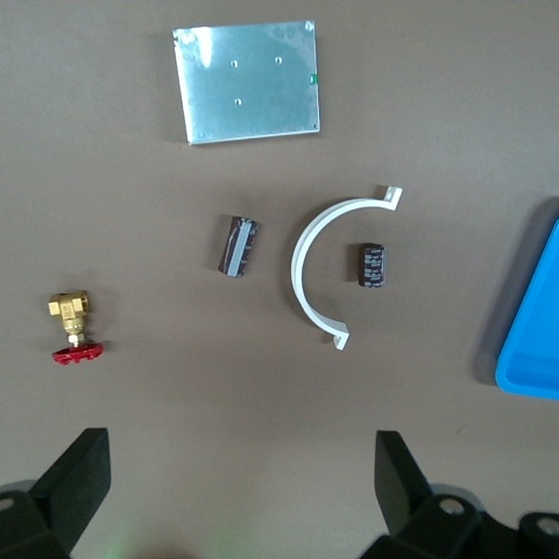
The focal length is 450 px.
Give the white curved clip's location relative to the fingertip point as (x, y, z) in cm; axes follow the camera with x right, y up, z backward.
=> (9.2, 0.9, -37.6)
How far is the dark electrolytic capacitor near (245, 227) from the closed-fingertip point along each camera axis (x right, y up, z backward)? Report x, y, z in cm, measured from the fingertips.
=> (-1.6, 12.2, -31.3)
